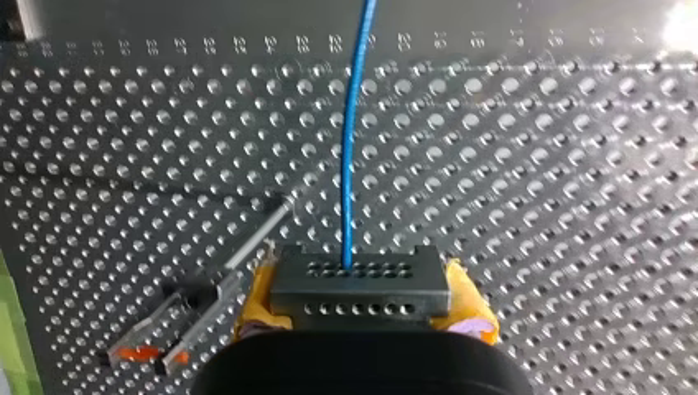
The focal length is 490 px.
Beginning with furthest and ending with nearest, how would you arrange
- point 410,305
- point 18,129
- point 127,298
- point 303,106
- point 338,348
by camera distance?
point 127,298, point 18,129, point 303,106, point 410,305, point 338,348

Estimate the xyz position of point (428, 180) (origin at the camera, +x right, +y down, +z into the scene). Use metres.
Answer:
(0.049, -0.019, 0.309)

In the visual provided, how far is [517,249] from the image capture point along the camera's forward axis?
1.029 ft

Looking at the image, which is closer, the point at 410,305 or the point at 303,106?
the point at 410,305

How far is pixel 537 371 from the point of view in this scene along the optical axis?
346 millimetres

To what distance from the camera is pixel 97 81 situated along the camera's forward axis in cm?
33.4

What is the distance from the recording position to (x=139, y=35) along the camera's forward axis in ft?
1.03

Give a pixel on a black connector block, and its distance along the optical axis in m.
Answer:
(359,285), 0.112 m

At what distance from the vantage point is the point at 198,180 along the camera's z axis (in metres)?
0.35

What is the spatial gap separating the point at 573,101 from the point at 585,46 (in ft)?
0.09

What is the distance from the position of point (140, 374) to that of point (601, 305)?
0.37 meters

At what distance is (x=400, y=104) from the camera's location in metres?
0.29

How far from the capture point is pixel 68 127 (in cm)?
35.3

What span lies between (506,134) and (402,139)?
6.0cm

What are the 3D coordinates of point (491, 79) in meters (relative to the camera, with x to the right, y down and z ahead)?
(0.078, -0.074, 0.278)

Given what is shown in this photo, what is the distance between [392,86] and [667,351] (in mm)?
246

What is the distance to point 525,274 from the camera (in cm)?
32.2

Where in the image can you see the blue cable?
(348,155)

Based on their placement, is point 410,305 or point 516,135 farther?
point 516,135
